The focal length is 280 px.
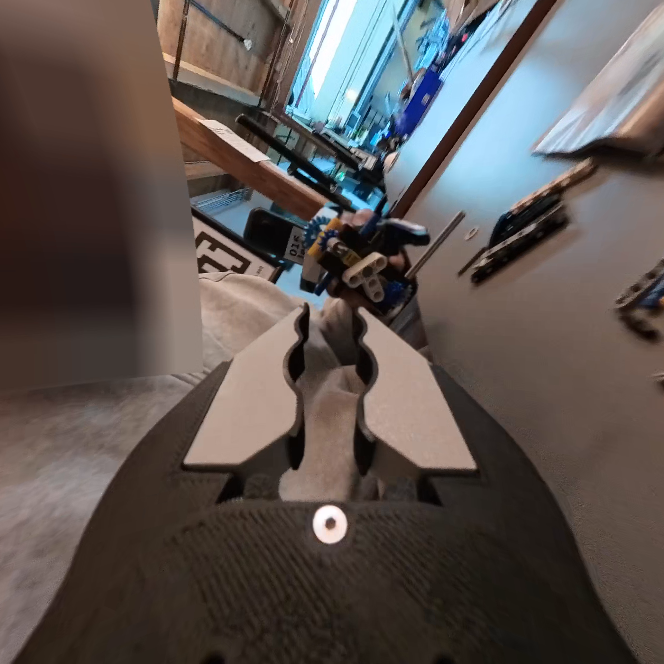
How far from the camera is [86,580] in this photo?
0.05 metres

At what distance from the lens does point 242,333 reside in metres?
0.32

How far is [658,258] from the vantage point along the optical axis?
14.2 cm

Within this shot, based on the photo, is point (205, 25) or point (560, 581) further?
point (205, 25)

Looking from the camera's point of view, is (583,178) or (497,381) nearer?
(497,381)

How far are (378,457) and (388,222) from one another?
0.14 meters

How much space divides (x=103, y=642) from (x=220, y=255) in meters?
0.81

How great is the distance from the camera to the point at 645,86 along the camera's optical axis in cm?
17.5

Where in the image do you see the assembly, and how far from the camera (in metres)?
(344, 248), 0.143 metres

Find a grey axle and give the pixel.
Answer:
(436, 244)

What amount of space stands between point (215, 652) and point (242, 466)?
0.03 meters

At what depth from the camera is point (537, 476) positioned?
0.06m

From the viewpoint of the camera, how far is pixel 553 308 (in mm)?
184

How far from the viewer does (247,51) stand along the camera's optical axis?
13.367ft

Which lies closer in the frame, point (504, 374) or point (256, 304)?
point (504, 374)

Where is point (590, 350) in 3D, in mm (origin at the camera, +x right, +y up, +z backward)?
(139, -10, -149)

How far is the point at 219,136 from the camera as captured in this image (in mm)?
1720

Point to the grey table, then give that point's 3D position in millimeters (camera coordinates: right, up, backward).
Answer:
[503, 341], at (128, -7, -209)

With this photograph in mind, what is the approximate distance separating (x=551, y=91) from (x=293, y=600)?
54.5cm

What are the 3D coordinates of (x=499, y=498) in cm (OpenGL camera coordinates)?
(3.5, -3.4, -5.8)
